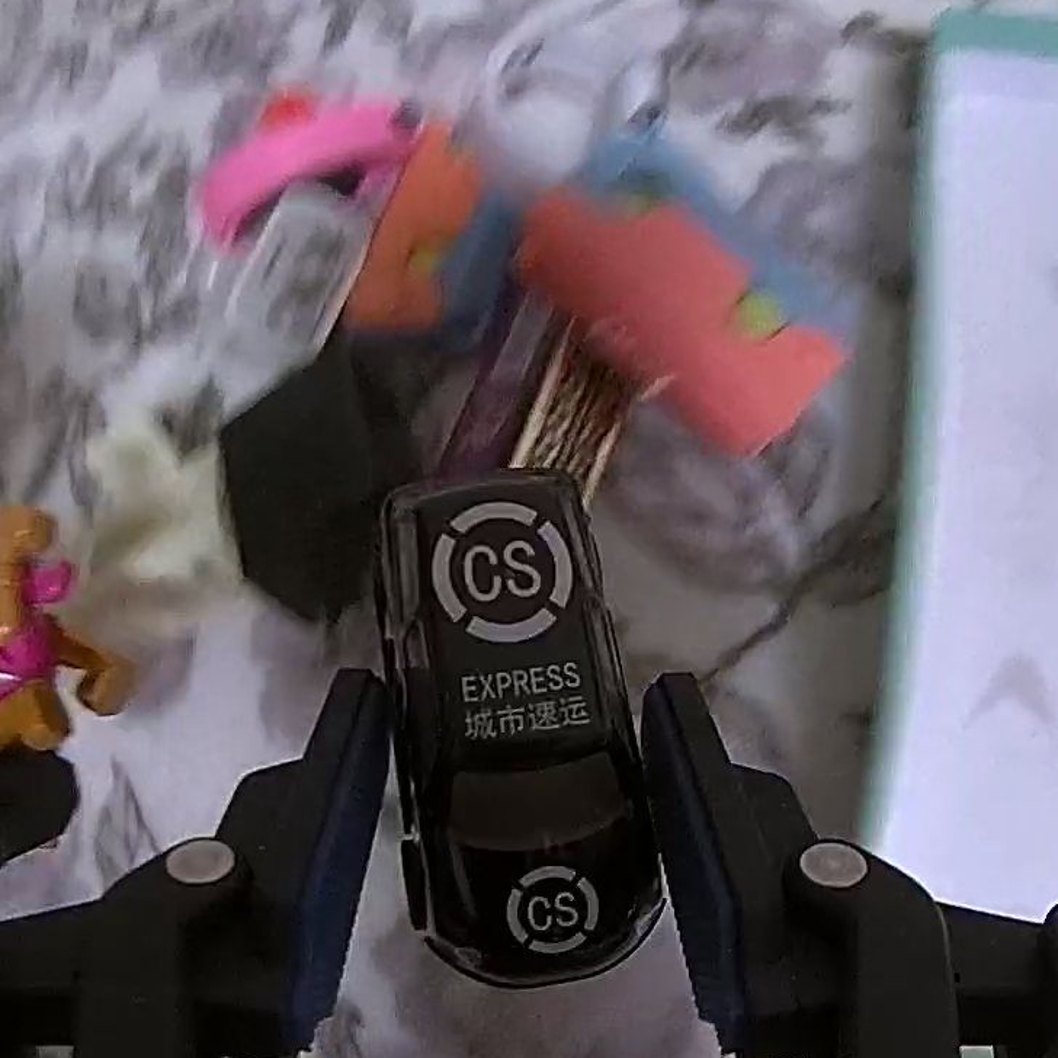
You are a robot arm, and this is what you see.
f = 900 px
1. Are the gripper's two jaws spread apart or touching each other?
The two jaws are spread apart.
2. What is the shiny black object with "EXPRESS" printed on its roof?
It is a toy car.
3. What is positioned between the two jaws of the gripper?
A black toy car is between the two jaws.
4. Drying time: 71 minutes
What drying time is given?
The drying time given is 71 minutes.
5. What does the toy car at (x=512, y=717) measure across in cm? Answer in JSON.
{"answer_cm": 2.9}
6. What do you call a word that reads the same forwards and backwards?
It is called a palindrome.
